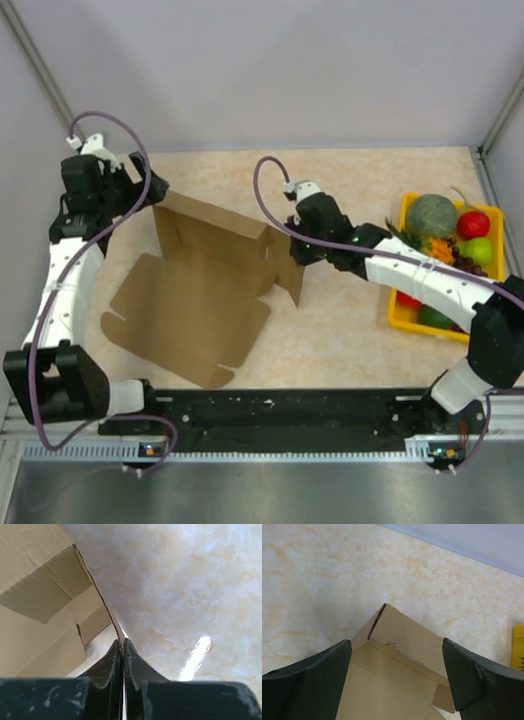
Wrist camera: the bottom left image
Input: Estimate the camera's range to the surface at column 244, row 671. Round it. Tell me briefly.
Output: 27 centimeters from the camera.
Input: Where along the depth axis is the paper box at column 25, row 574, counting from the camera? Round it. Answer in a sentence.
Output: I'd estimate 11 centimeters.
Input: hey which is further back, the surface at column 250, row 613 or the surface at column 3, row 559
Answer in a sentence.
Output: The surface at column 250, row 613 is the farther one.
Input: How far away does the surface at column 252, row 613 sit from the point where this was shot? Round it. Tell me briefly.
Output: 27 centimeters or so.
